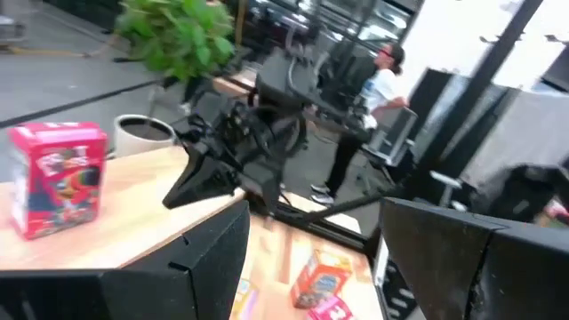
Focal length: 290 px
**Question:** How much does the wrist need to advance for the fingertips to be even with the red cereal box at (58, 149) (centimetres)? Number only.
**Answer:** 17.2

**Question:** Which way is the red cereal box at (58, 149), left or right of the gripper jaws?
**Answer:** left

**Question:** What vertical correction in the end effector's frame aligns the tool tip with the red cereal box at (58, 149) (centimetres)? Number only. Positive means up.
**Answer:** -3.0

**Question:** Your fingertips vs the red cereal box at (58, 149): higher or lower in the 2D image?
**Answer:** lower

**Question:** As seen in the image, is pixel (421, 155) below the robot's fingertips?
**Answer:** no

